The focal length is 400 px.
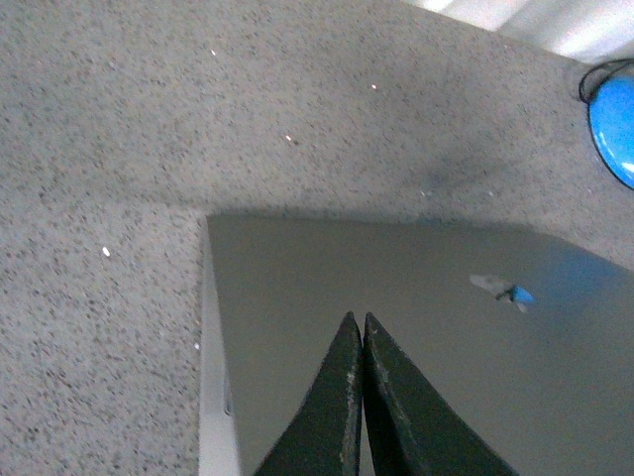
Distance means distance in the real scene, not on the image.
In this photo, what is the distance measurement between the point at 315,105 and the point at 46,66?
0.581 feet

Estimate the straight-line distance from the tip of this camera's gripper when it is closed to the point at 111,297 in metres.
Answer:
0.18

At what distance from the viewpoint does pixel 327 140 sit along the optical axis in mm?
302

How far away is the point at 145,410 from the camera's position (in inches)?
8.70

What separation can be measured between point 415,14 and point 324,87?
0.14m

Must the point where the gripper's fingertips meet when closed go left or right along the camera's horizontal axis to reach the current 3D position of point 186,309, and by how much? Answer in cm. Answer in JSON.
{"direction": "left", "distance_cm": 8.8}

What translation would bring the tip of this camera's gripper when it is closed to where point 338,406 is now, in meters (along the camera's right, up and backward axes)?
(-0.005, -0.006, 0.035)

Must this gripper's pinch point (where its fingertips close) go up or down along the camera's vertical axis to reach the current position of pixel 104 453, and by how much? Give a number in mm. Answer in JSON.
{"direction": "down", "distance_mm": 91}

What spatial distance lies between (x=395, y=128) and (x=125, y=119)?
204 mm

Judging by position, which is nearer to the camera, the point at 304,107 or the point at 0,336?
the point at 0,336

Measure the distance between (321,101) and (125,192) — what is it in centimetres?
15.9

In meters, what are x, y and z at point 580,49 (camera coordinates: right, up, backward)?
(0.288, 0.213, -0.428)

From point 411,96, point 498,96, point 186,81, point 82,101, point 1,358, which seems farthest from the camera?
point 498,96

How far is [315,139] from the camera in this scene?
29.8 cm

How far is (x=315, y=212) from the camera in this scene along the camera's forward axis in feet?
0.94

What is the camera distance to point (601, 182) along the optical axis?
1.366 ft

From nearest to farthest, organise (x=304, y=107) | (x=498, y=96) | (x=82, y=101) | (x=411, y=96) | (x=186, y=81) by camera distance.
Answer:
(x=82, y=101) → (x=186, y=81) → (x=304, y=107) → (x=411, y=96) → (x=498, y=96)

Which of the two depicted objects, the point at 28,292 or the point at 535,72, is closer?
the point at 28,292

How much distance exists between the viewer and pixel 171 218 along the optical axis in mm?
248

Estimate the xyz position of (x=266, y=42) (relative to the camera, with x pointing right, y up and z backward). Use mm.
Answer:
(-38, 154, -300)

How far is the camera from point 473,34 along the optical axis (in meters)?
0.39

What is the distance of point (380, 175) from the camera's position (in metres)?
0.31

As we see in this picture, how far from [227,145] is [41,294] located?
0.14 m

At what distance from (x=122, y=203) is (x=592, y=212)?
43.4 cm

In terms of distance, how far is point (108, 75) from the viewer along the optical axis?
0.25 m

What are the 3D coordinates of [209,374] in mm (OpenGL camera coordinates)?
(-64, -77, -233)
